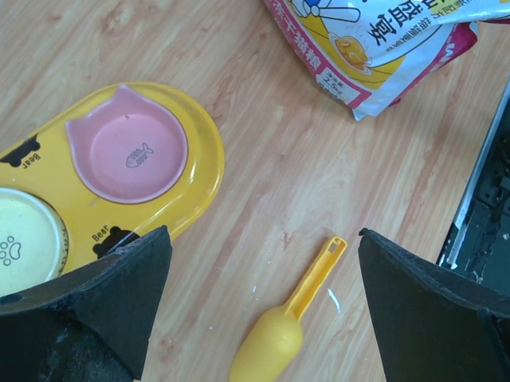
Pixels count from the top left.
How wide should I open the fingers to get around the pink bowl near (127,152)? Roughly is fine. Spell it out. five inches
